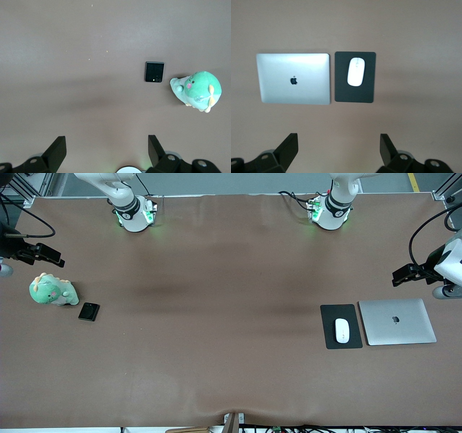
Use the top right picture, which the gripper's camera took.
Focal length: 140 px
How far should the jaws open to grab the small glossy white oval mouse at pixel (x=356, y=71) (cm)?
6.1
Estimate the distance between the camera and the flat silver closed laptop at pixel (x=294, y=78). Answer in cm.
58.0
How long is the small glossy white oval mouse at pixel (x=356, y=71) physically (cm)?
11.2
